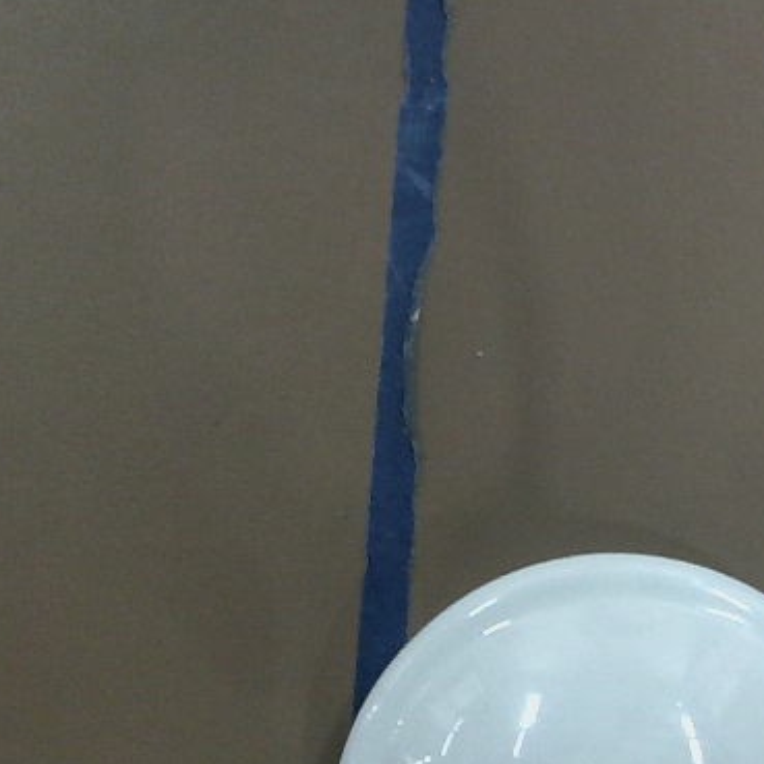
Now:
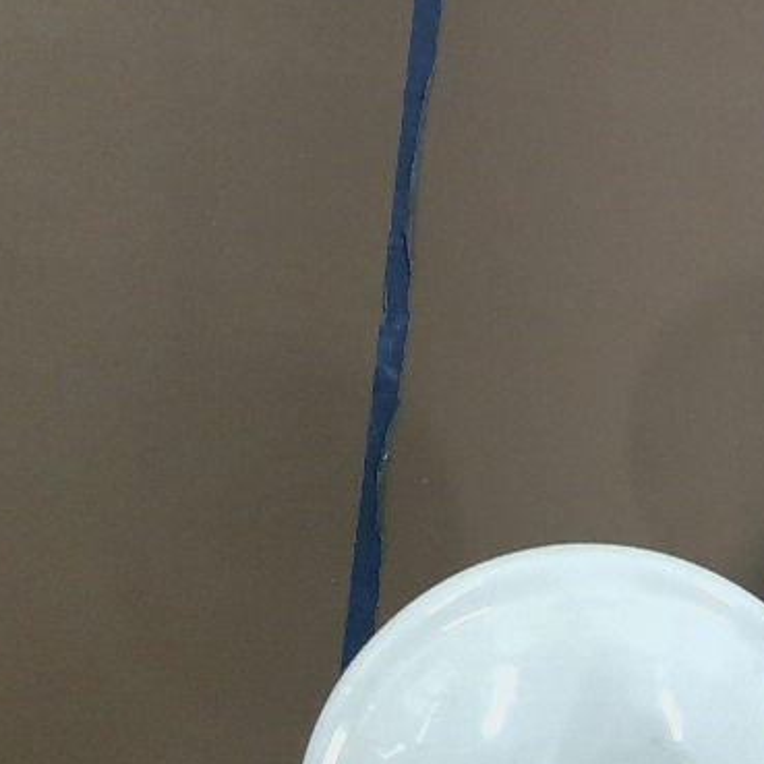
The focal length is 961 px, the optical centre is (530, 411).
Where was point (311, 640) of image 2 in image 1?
[311, 608]
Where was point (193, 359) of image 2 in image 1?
[113, 172]
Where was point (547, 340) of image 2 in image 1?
[674, 118]
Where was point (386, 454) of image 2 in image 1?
[417, 313]
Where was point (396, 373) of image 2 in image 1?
[428, 182]
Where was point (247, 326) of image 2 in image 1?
[193, 116]
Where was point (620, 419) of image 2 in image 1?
out of view
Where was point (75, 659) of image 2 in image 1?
out of view
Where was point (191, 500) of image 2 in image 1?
[120, 392]
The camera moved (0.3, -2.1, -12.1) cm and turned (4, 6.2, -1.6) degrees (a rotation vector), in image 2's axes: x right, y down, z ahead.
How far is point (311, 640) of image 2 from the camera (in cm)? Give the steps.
Match in image 1: (311, 608)
Lens distortion: small
With the camera's turn undone = (311, 608) rotated by (-4, -6.2, 1.6) degrees = (187, 679)
Shift in x = 187 - 311 = -124 px
Pixels from centre = 187 - 530 = -343 px
Depth = (focal length * move right - pixels from centre * move ahead) / shift = (961 * 0.3 - (-343) * (-12.1)) / (-124) = (288.3 - 4150.3) / (-124) = -3862 / (-124) = 31.1 cm
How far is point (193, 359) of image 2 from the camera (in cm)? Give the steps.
Match in image 1: (113, 172)
Lens distortion: small
With the camera's turn undone = (113, 172) rotated by (-4, -6.2, 1.6) degrees = (-3, 218)
Shift in x = -3 - 193 = -196 px
Pixels from centre = -3 - 530 = -533 px
Depth = (focal length * move right - pixels from centre * move ahead) / shift = (961 * 0.3 - (-533) * (-12.1)) / (-196) = (288.3 - 6449.3) / (-196) = -6161 / (-196) = 31.4 cm
